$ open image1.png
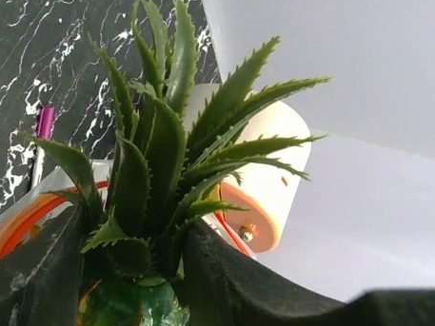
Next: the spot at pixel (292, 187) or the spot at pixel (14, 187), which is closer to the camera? spot at pixel (14, 187)
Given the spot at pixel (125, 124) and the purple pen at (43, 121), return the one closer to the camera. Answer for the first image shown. spot at pixel (125, 124)
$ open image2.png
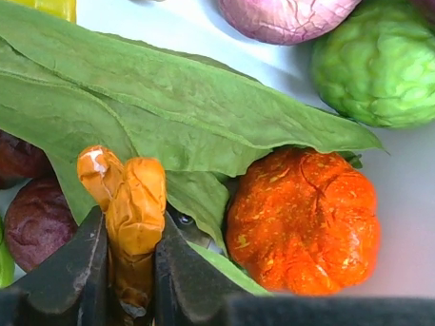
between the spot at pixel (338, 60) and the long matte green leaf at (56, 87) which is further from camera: spot at pixel (338, 60)
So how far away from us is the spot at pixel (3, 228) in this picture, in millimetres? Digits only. 190
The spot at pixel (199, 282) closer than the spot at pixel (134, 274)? yes
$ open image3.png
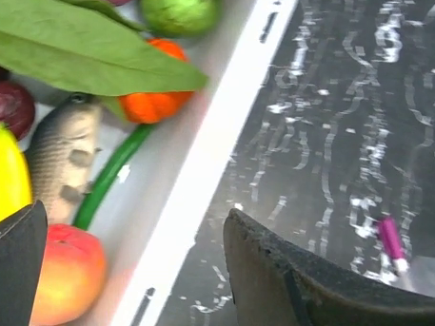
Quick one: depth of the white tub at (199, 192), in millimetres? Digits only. 254
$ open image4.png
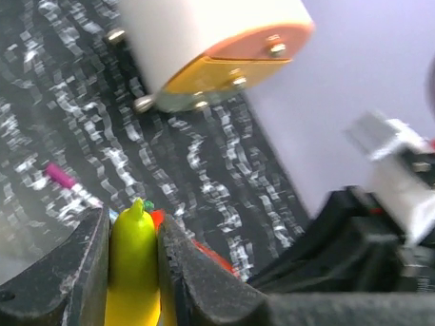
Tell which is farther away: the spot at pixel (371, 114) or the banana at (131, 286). spot at pixel (371, 114)
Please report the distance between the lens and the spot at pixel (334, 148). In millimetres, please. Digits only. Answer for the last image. 879
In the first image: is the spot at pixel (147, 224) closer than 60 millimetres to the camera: no
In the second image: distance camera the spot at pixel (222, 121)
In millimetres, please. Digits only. 165
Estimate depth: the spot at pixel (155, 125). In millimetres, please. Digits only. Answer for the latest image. 662
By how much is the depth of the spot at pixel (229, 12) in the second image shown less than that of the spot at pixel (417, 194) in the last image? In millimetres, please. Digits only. 58
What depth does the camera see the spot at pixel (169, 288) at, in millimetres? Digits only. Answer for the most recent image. 78
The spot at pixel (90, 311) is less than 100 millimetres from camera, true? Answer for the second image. yes
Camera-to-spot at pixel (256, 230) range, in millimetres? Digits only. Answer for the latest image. 747
